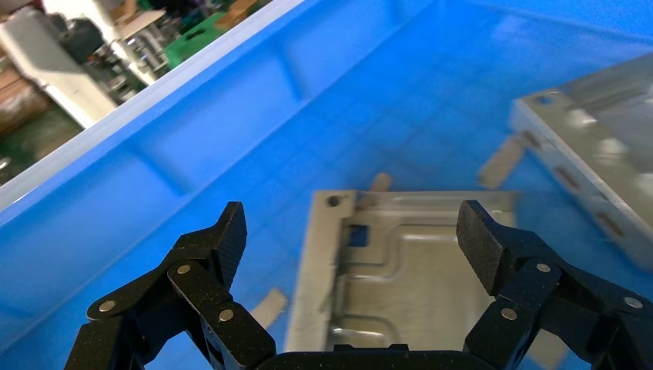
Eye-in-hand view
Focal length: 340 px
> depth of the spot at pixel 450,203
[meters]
The depth is 0.202 meters.
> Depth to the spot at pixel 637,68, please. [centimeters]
The depth is 21.9 centimeters.
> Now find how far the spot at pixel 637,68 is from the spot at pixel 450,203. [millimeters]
About 158 millimeters.
